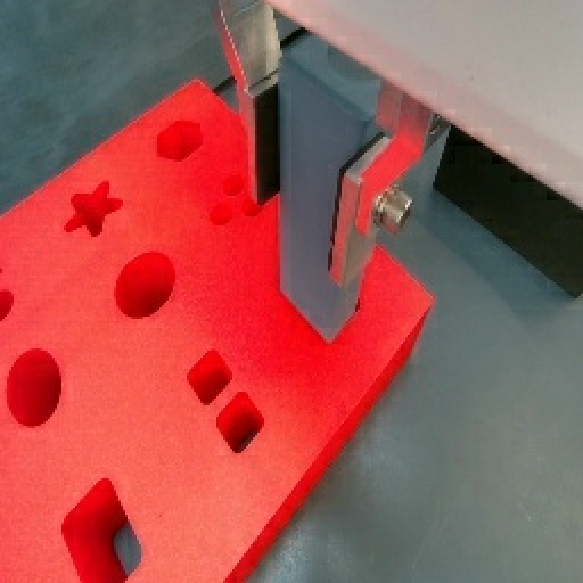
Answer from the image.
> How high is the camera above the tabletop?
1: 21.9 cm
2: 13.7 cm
1
